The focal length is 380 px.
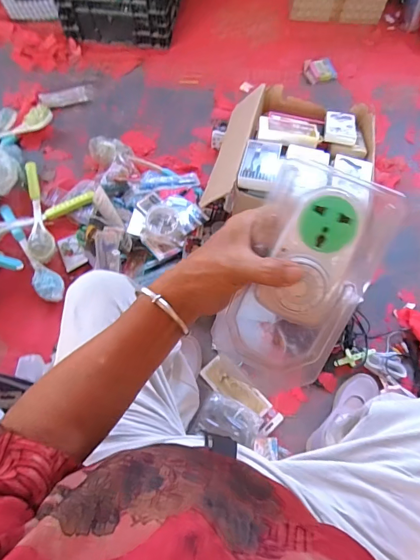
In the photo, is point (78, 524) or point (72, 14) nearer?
point (78, 524)

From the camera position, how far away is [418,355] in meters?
0.93

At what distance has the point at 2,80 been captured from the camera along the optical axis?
1.35m

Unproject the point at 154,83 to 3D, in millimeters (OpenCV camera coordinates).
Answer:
(-200, -704, 1352)

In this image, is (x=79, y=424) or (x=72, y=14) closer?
(x=79, y=424)

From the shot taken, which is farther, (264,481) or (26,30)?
(26,30)

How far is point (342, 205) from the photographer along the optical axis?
28.0 cm

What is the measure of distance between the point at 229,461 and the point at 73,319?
293 millimetres

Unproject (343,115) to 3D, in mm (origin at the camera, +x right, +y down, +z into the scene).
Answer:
(338, -415, 955)

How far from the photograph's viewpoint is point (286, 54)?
1404 mm

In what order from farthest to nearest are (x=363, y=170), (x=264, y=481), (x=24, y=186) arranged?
(x=24, y=186) → (x=363, y=170) → (x=264, y=481)

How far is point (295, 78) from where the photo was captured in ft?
4.46

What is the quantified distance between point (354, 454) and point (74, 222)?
3.022 ft

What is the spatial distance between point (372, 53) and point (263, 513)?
1617 millimetres

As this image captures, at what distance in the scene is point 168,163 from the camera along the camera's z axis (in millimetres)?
1153

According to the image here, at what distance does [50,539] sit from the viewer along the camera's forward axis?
0.18 m

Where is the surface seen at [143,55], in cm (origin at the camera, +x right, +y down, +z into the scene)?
(-25.0, -84.6, 142.1)

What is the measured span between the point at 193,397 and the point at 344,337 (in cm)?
40.5

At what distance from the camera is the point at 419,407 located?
509 millimetres

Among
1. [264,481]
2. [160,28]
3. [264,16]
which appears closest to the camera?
[264,481]

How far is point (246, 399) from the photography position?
0.88 meters

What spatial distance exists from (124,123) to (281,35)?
723 millimetres

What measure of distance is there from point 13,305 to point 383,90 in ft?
4.51
